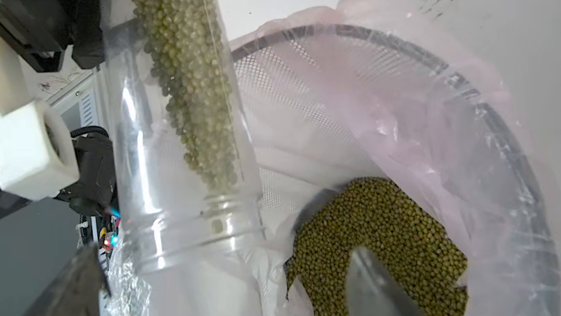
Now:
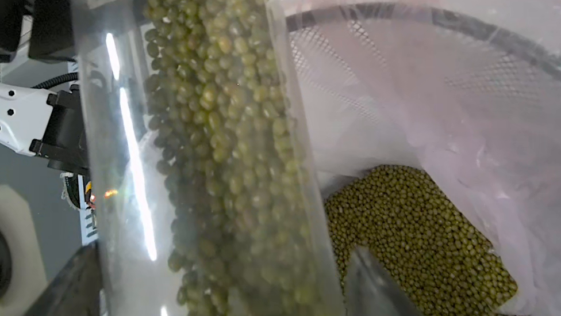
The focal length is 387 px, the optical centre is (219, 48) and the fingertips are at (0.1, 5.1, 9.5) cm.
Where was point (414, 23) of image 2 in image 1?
[326, 35]
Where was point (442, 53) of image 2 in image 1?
[347, 54]
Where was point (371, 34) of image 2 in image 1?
[305, 48]
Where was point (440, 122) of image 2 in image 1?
[365, 109]
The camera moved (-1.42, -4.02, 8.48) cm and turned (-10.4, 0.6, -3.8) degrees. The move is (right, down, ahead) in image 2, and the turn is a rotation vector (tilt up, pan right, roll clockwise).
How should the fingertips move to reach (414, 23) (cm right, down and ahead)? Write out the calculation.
Match in image 1: (326, 35)
Lens distortion: small
Without the rotation = (326, 35) rotated by (10.4, -0.6, 3.8) degrees = (327, -29)
Parallax in x = 327 − 414 = -87 px
Pixels from centre = 327 − 219 = 108 px
Depth = (focal length × move right − pixels from centre × move ahead) ÷ parallax = (387 × (-1.42) − 108 × 8.48) ÷ (-87) = (-549.54 − 915.84) ÷ (-87) = -1465.38 ÷ (-87) = 16.8 cm
Right of the camera = (x − centre x) × depth ÷ focal length = (414 − 219) × 16.8 ÷ 387 = 8.5 cm
Down from the camera = (y − centre y) × depth ÷ focal length = (23 − 48) × 16.8 ÷ 387 = -1.1 cm
Offset = (right, down, depth) − fingertips = (8.5, -1.1, 16.8) − (0.1, 5.1, 9.5) = (8.4, -6.2, 7.3) cm
Between the fingers? no
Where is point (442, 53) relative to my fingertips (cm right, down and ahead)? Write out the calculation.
Match in image 1: (347, 54)
Lens distortion: small
Without the rotation = (347, 54) rotated by (10.4, -0.6, 3.8) degrees = (346, -8)
Parallax in x = 346 − 442 = -96 px
Pixels from centre = 346 − 219 = 127 px
Depth = (focal length × move right − pixels from centre × move ahead) ÷ parallax = (387 × (-1.42) − 127 × 8.48) ÷ (-96) = (-549.54 − 1076.96) ÷ (-96) = -1626.5 ÷ (-96) = 16.9 cm
Right of the camera = (x − centre x) × depth ÷ focal length = (442 − 219) × 16.9 ÷ 387 = 9.7 cm
Down from the camera = (y − centre y) × depth ÷ focal length = (53 − 48) × 16.9 ÷ 387 = 0.2 cm
Offset = (right, down, depth) − fingertips = (9.7, 0.2, 16.9) − (0.1, 5.1, 9.5) = (9.6, -4.9, 7.4) cm
Between the fingers? no
